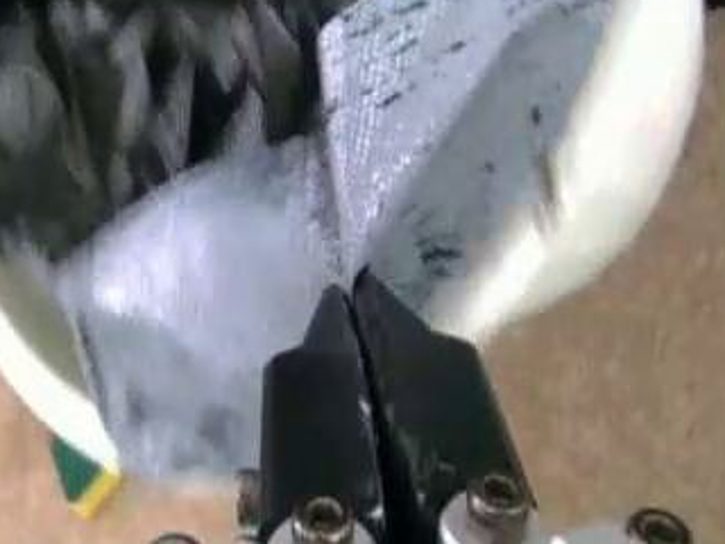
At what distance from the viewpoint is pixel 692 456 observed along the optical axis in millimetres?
487

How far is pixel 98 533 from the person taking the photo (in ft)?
2.078

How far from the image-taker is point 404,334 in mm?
122

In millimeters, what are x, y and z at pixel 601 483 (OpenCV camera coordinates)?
(155, 104, 500)

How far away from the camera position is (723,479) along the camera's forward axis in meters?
0.476

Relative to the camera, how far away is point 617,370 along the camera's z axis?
0.525m

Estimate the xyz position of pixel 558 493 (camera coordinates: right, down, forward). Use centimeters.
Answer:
(12.9, 11.1, 50.6)

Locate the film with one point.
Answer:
(467, 132)

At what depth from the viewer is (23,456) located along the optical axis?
0.707 metres

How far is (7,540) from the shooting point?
67.0cm

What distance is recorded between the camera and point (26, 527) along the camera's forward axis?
2.188ft
